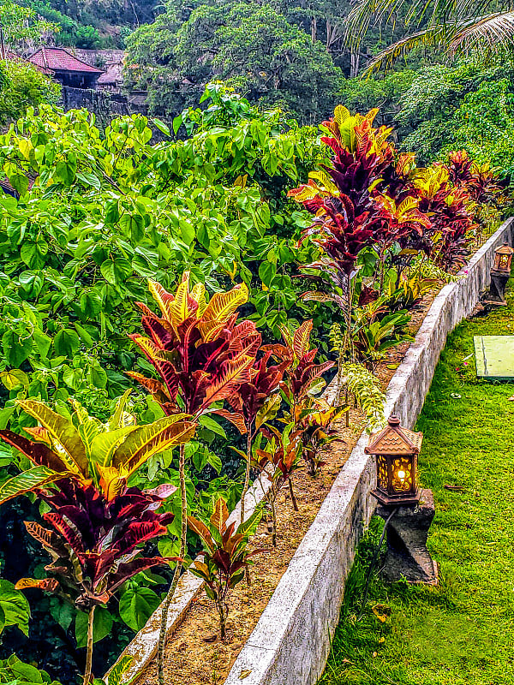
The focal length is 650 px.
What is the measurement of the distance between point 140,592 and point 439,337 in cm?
408

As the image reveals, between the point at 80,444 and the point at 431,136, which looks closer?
the point at 80,444

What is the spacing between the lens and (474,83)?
1392 cm

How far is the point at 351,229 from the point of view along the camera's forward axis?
3.45 m

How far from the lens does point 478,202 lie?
898 centimetres

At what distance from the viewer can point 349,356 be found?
4.04 m

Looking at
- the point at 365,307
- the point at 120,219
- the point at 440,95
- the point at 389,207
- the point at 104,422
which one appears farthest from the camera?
the point at 440,95

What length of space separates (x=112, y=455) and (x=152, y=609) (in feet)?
2.92

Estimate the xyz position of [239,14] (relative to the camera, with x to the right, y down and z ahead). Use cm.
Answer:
(-67, -1251, 2477)

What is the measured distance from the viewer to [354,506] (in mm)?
2818

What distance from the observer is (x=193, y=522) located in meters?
2.12

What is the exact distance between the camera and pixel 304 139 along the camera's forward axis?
185 inches

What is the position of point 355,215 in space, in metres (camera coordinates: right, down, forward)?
(0.53, -0.69, 3.52)

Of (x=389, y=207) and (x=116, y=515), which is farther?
(x=389, y=207)

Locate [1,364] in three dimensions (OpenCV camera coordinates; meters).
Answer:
(-0.87, 0.07, 2.21)

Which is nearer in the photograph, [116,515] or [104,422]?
[116,515]

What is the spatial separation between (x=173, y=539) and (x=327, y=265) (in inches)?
69.1

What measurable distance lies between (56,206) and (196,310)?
1234 mm

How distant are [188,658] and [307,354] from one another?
1446 millimetres

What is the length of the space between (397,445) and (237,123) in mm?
2362

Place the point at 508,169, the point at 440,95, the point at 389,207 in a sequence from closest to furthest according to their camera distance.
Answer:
the point at 389,207, the point at 508,169, the point at 440,95

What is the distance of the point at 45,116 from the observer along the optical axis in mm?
4461

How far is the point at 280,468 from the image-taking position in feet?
8.64
